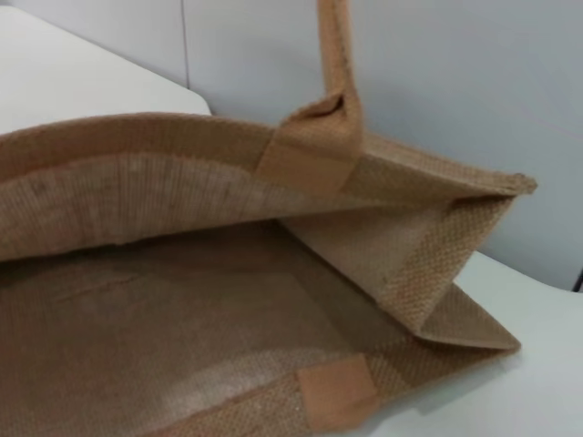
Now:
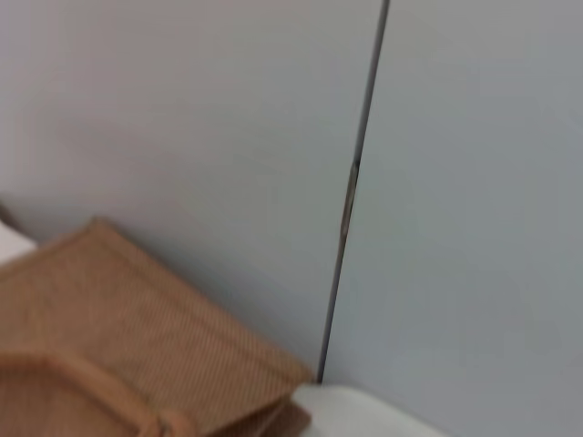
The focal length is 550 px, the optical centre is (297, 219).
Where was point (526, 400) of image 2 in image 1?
out of view
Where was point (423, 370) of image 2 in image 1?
out of view
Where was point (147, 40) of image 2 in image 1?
out of view
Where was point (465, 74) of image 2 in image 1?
out of view
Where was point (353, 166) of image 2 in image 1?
out of view
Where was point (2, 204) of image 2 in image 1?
[213, 89]
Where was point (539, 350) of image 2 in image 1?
out of view
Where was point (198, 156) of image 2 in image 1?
[476, 18]
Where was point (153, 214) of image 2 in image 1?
[397, 92]
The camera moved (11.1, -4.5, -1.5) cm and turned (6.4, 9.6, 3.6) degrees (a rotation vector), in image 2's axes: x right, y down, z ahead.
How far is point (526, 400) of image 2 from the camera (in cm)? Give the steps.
Match in image 1: out of view, so can't triangulate
Depth ≈ 31.0 cm
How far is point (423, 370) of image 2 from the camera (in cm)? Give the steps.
Match in image 1: out of view, so can't triangulate
Depth ≈ 34.4 cm
